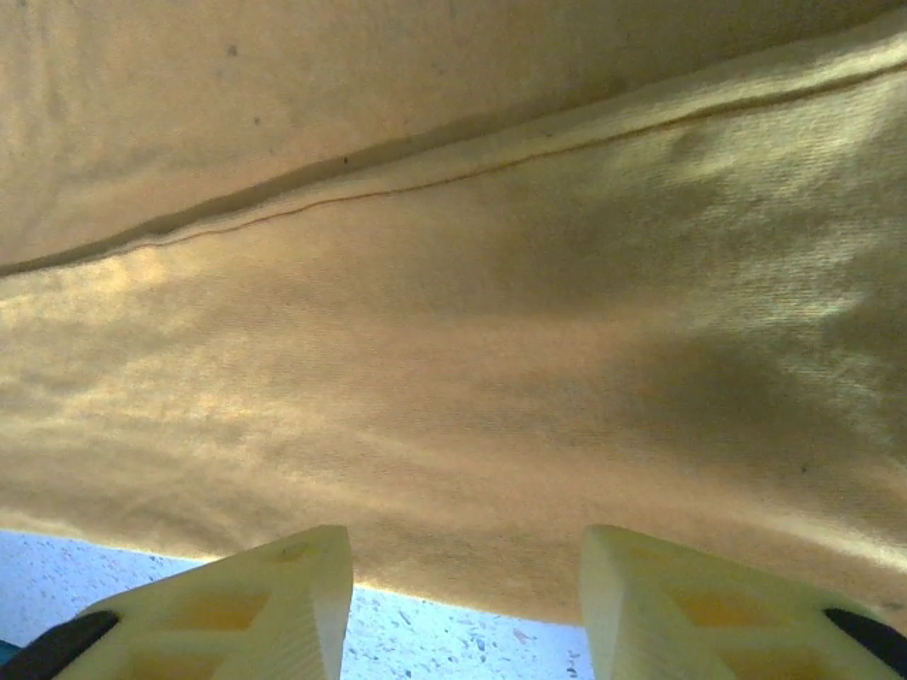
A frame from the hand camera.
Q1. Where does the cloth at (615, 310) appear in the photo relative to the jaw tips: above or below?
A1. above

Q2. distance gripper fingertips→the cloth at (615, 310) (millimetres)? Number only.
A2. 52

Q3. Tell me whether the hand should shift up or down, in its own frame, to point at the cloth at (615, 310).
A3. up

